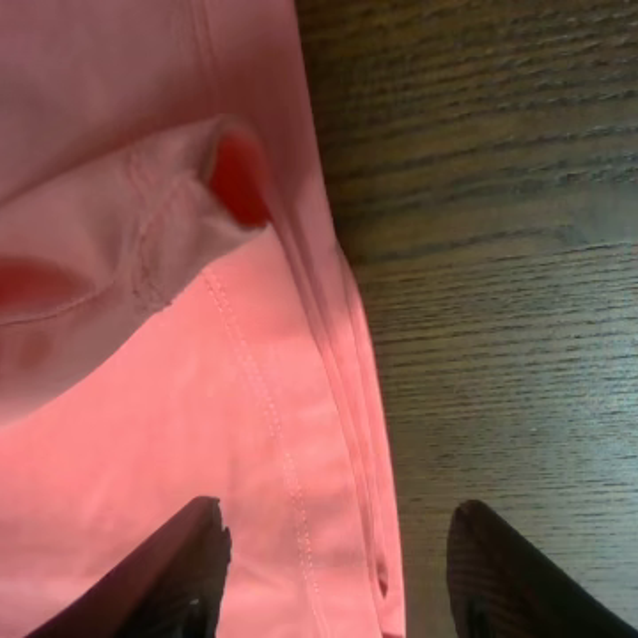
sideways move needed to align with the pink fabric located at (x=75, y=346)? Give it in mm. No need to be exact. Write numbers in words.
Left sixty-four millimetres.
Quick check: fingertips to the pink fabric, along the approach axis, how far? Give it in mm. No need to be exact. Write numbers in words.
Fifty-three millimetres.
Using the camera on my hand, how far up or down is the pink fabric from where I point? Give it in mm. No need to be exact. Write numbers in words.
Up six millimetres.
